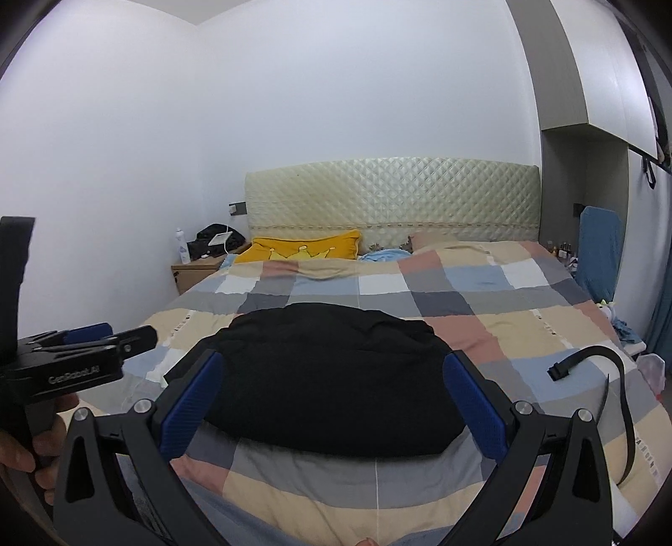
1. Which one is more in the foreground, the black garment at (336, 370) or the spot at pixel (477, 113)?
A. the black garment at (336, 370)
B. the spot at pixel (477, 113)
A.
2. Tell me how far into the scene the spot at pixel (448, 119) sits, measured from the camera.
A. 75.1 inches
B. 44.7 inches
B.
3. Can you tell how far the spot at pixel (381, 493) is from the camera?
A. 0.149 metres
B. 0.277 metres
B.
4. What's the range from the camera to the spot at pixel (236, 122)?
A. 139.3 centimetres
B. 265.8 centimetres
A.
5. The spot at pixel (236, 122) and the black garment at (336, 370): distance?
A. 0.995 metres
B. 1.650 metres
B.
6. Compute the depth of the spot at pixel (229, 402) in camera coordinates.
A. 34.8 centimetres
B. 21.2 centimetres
A.
